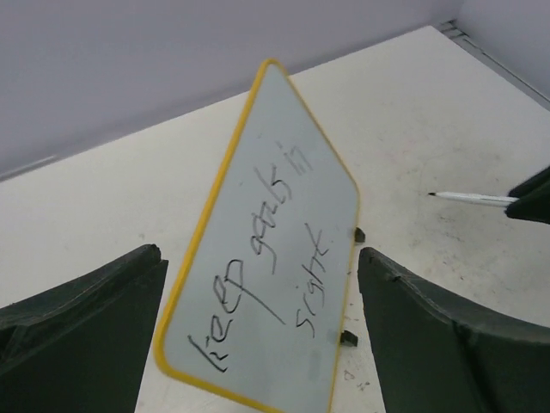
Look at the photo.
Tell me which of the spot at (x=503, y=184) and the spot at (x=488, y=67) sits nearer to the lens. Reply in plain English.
The spot at (x=503, y=184) is nearer.
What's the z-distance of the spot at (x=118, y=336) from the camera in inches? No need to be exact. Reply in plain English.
About 4 inches.
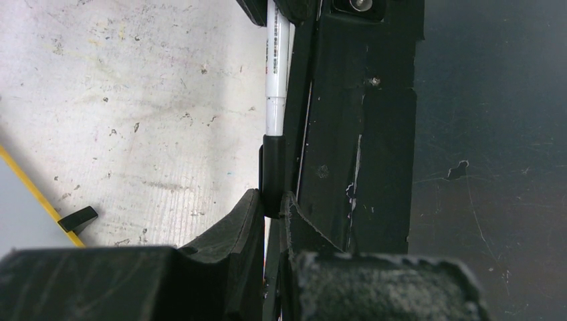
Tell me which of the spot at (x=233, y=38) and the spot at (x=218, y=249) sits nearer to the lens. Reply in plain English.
The spot at (x=218, y=249) is nearer.
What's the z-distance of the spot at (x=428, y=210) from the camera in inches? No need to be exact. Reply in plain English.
About 13 inches.
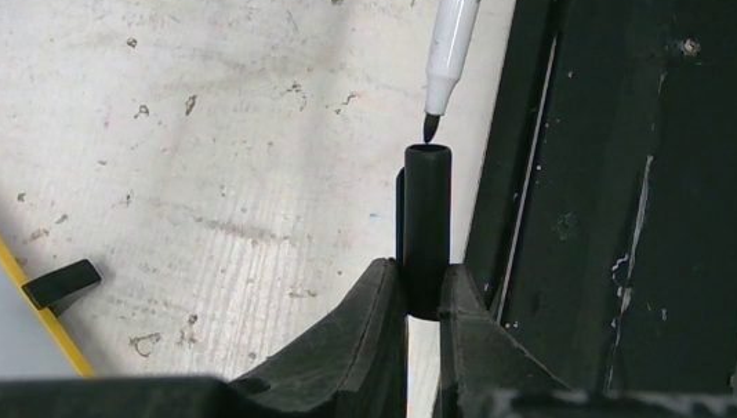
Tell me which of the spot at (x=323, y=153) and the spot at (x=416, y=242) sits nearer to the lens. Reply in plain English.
The spot at (x=416, y=242) is nearer.
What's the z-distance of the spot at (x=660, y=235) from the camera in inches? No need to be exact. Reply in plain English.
About 12 inches.
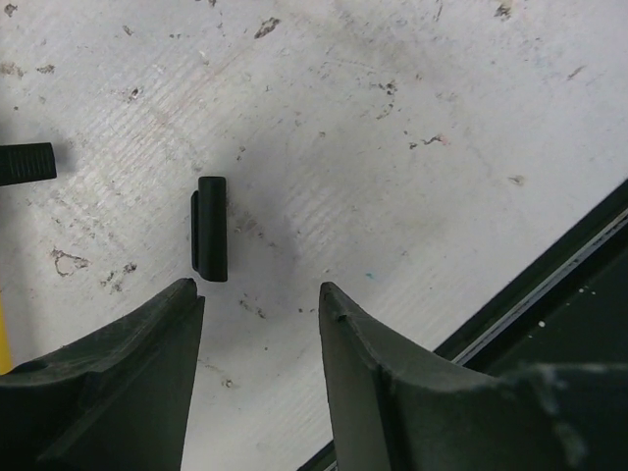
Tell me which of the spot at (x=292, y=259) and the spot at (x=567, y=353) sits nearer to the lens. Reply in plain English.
The spot at (x=292, y=259) is nearer.
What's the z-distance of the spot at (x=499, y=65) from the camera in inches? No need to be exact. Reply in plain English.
About 7 inches.
